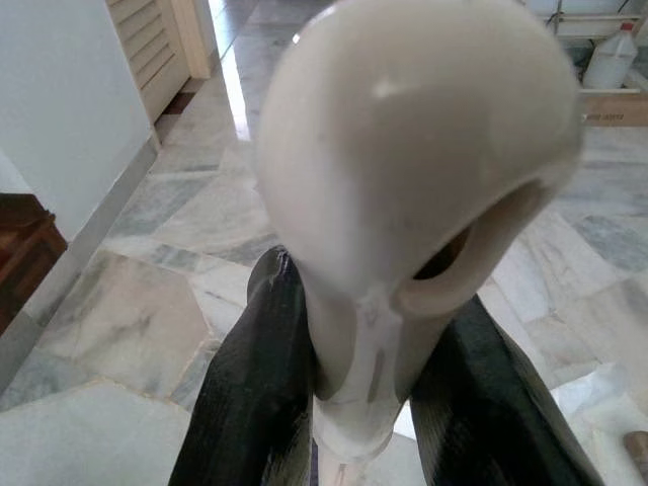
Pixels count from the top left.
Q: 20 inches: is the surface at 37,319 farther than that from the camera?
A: yes
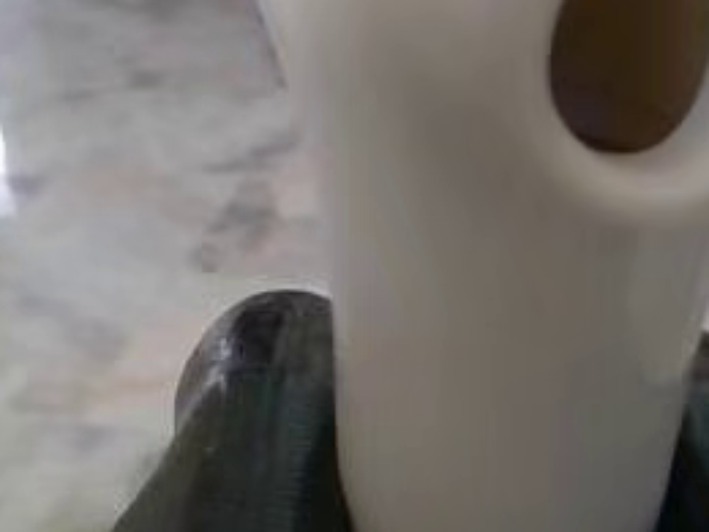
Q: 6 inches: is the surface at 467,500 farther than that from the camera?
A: no
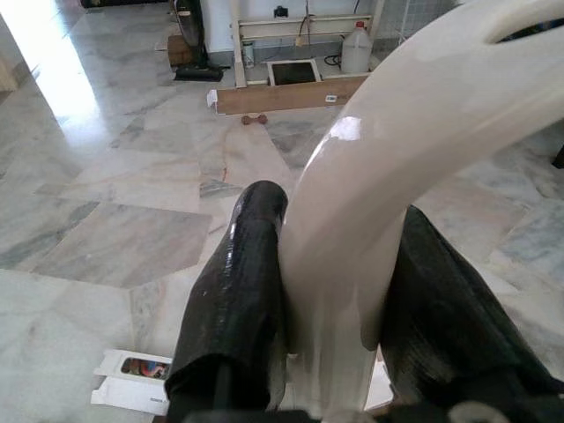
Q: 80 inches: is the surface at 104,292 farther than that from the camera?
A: no
